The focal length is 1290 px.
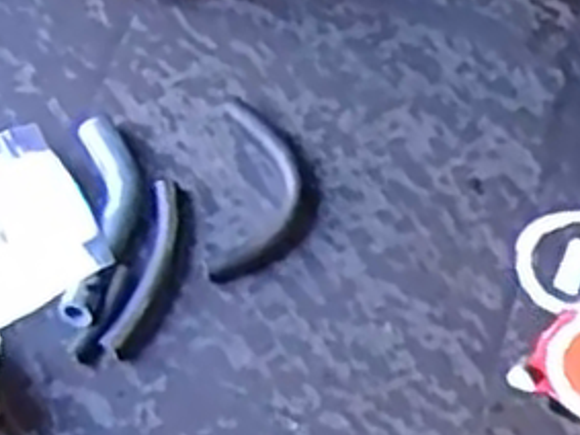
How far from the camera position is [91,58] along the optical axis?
0.868 meters

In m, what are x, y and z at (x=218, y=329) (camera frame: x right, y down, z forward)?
(-0.045, 0.069, 0.804)

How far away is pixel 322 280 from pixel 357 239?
37 millimetres

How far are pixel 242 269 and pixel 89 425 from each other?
0.451ft

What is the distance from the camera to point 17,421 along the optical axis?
2.476 ft

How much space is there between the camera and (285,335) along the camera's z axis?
80.9 centimetres

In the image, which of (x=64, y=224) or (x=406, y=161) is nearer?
(x=64, y=224)

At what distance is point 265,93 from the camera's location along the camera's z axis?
0.867 metres

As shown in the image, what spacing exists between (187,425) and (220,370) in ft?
0.132

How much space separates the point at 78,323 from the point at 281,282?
13.2 cm

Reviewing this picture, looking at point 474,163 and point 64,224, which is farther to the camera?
point 474,163

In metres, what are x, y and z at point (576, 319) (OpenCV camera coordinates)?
(0.174, 0.062, 0.831)

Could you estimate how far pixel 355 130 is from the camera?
0.869 m

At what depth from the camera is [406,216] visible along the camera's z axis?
85.3cm

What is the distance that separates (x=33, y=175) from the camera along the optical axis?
80.2cm

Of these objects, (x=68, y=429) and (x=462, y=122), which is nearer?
(x=68, y=429)

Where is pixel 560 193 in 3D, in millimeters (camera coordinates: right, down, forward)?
(173, -16, 868)

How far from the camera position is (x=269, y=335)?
0.808 meters

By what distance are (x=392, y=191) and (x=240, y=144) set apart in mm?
103

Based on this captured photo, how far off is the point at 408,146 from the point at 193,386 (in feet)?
0.718

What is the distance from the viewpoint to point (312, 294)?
2.696 ft
